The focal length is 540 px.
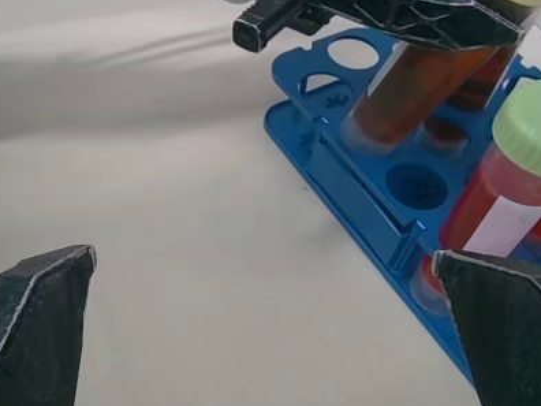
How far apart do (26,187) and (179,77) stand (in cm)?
11.6

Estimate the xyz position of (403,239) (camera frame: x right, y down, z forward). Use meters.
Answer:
(0.059, 0.017, 0.247)

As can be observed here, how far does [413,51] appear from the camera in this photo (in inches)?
8.69

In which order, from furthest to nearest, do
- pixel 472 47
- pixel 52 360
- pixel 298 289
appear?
pixel 298 289 → pixel 472 47 → pixel 52 360

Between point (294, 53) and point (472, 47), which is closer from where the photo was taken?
point (472, 47)

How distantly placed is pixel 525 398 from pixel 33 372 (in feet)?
0.224

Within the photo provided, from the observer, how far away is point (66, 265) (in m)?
0.084

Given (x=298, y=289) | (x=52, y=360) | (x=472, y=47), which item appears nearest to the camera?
(x=52, y=360)

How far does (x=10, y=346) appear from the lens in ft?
0.202

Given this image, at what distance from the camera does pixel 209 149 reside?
11.94 inches

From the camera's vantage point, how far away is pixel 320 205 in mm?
291

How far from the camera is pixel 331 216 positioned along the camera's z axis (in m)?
0.287

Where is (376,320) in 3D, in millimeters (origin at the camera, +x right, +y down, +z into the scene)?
(49, 55, 256)

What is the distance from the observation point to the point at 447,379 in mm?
244

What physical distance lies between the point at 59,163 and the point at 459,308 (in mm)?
245

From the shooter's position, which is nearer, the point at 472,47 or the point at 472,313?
the point at 472,313

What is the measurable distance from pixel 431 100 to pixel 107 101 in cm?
18.6

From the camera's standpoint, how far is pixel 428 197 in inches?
9.98

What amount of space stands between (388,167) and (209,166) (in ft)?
0.321

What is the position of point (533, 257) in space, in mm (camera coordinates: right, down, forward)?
(112, 23, 238)

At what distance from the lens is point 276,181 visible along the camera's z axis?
0.296 metres

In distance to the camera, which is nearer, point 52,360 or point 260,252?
point 52,360

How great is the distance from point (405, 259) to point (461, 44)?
102mm
